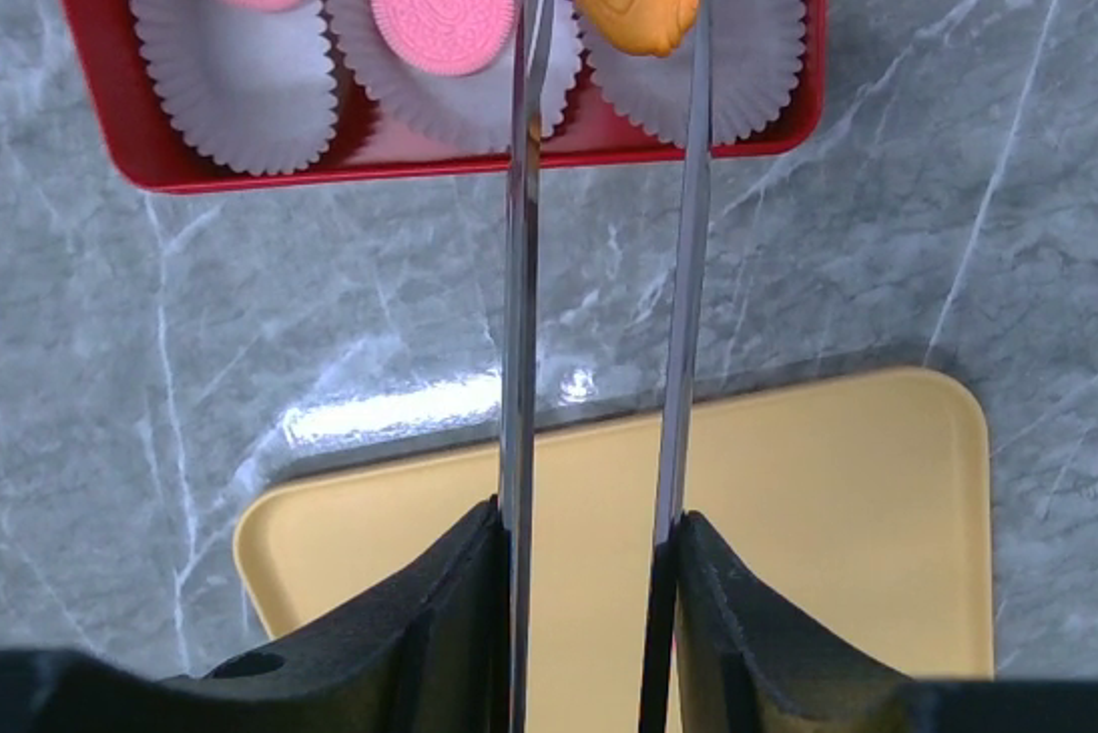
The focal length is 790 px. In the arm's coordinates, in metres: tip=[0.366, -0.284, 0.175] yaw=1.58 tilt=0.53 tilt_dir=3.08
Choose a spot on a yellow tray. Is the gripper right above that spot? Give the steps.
Yellow tray: at (844, 486)
Spot straight below the gripper: (597, 330)
Gap right in the image ≈ 0.100 m
Gap up in the image ≈ -0.064 m
Image right, in the arm's axes = (cos(yaw), sin(yaw)) = (cos(1.58), sin(1.58)) = (-0.009, 1.000)
Image up, in the arm's axes = (-sin(yaw), cos(yaw)) = (-1.000, -0.009)
Move = gap right × image right + gap up × image up = 0.100 × (-0.009, 1.000) + (-0.064) × (-1.000, -0.009) = (0.063, 0.101) m
Goal = tip + move = (0.366, -0.284) + (0.063, 0.101) = (0.429, -0.183) m
Distance to move = √(0.063² + 0.101²) = 0.119 m
Lined up (within 0.02 m)? 0.119 ≥ 0.02, so no
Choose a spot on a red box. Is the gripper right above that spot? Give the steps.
Red box: at (153, 155)
Spot straight below the gripper: (597, 330)
Gap right in the image ≈ -0.131 m
Gap up in the image ≈ 0.064 m
Image right, in the arm's axes = (cos(yaw), sin(yaw)) = (cos(1.58), sin(1.58)) = (-0.009, 1.000)
Image up, in the arm's axes = (-sin(yaw), cos(yaw)) = (-1.000, -0.009)
Move = gap right × image right + gap up × image up = -0.131 × (-0.009, 1.000) + 0.064 × (-1.000, -0.009) = (-0.063, -0.132) m
Goal = tip + move = (0.366, -0.284) + (-0.063, -0.132) = (0.303, -0.416) m
Distance to move = √((-0.063)² + (-0.132)²) = 0.146 m
Lined up (within 0.02 m)? 0.146 ≥ 0.02, so no
